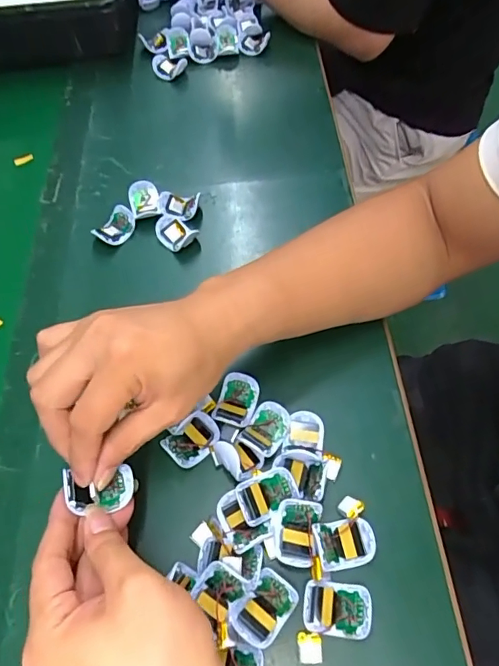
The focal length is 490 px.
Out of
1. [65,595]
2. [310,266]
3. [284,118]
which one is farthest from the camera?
[284,118]

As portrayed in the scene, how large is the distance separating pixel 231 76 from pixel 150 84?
107 mm

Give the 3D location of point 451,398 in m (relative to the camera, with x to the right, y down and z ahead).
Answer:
(0.234, 0.076, 0.564)

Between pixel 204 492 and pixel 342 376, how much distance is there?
148mm

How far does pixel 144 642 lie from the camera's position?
0.232m

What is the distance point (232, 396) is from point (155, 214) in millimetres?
220

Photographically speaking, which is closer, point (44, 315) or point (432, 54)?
point (44, 315)

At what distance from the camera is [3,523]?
1.176 feet

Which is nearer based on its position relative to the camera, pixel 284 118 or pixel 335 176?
pixel 335 176

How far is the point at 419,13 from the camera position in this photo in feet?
2.062

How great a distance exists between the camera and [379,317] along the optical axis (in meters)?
0.415

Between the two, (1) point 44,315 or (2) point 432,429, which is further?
(2) point 432,429

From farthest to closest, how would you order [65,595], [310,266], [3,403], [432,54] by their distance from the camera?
[432,54] → [3,403] → [310,266] → [65,595]

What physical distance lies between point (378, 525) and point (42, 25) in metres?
0.690

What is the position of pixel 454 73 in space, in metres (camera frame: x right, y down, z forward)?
(0.327, -0.414, 0.780)

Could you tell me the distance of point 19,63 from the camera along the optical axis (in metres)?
0.670

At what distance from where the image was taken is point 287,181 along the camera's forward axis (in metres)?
0.532

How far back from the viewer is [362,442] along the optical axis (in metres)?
0.402

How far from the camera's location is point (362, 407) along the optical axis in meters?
0.409

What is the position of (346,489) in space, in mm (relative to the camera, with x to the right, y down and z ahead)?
(78, 126, 392)

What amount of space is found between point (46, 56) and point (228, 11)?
0.847 feet

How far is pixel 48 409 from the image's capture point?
0.934ft

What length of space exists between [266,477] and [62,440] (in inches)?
5.62
